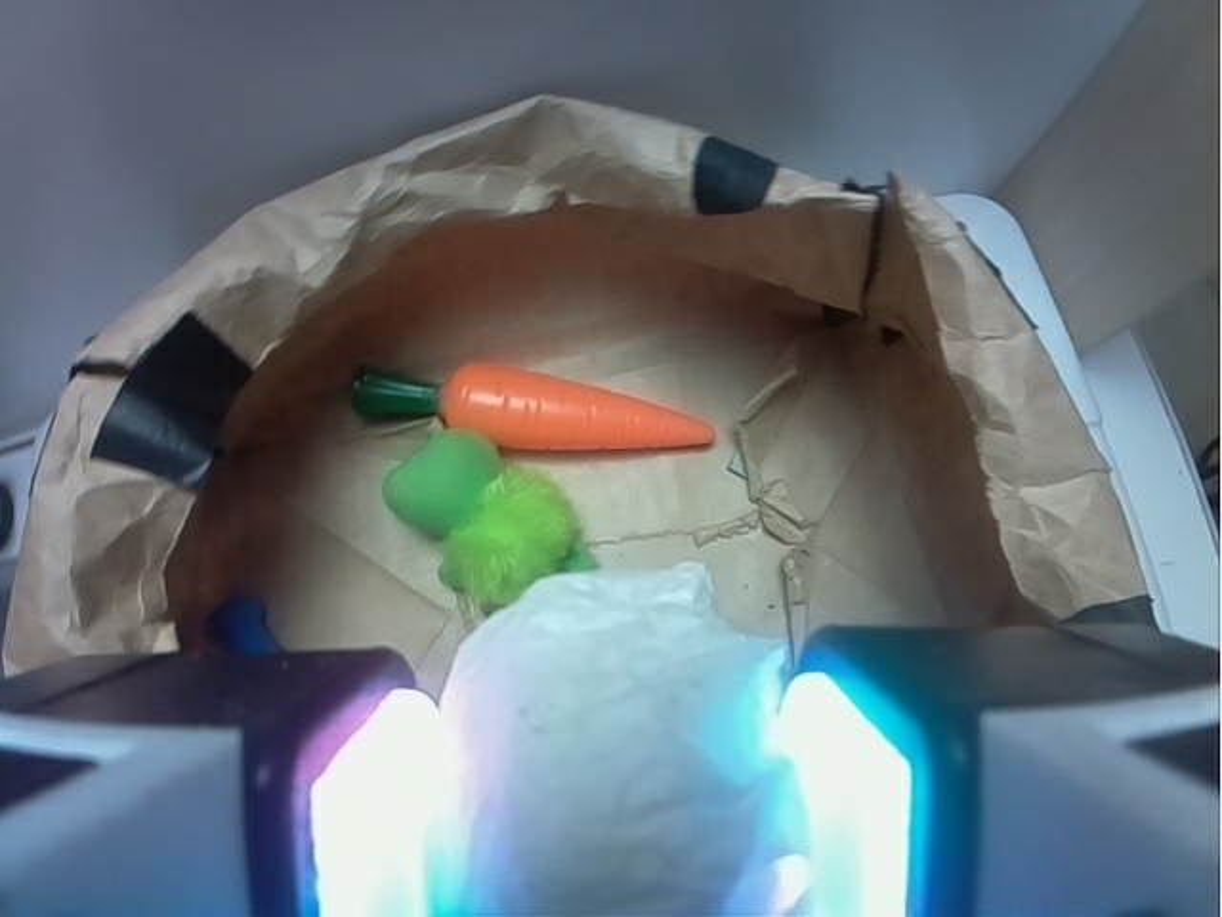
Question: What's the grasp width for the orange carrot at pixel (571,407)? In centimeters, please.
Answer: roughly 2.8 centimeters

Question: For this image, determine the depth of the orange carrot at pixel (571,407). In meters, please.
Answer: roughly 0.247 meters

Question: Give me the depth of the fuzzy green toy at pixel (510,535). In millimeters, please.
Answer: roughly 219 millimeters

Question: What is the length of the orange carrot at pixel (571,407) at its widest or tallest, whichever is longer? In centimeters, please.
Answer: roughly 10.4 centimeters

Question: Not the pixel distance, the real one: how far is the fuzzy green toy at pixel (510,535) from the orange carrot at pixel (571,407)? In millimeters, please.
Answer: roughly 58 millimeters

